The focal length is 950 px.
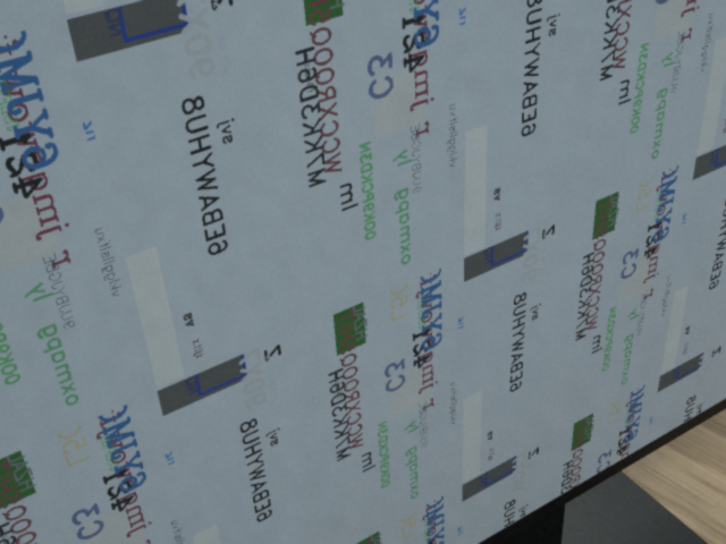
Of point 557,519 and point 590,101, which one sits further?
point 557,519

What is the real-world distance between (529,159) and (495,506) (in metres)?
0.201

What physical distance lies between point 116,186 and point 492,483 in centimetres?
27.6

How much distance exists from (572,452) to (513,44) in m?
0.250

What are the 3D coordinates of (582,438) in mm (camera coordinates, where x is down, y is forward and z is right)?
(89, 513, 118)

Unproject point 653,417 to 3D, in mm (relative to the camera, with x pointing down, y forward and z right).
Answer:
(83, 546, 166)

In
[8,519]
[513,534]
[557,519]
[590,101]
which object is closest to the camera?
[8,519]

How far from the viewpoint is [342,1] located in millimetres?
303

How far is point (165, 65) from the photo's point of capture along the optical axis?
0.917ft

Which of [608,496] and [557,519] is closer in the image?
[557,519]

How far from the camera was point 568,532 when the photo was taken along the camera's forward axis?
1.975ft

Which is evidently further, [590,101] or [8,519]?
[590,101]

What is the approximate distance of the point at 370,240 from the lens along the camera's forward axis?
35.9 centimetres

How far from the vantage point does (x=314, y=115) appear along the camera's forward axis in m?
0.317

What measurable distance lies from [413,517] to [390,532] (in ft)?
0.044

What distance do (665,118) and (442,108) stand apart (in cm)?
12.8

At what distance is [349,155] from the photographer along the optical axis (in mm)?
334

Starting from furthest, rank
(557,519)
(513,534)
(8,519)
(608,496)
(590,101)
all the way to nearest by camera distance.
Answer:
(608,496), (557,519), (513,534), (590,101), (8,519)

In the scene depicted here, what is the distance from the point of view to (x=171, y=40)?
0.908 feet

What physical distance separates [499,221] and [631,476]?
0.326 meters

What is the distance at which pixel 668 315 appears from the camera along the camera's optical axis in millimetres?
502

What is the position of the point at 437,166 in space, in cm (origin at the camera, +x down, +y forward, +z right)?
(-4.0, 35.9, 2.8)

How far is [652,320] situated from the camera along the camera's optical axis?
496 millimetres
